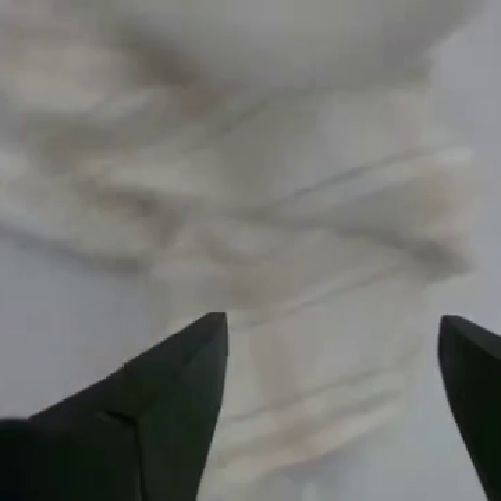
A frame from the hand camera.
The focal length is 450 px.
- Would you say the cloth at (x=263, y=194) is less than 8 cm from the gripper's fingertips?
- no
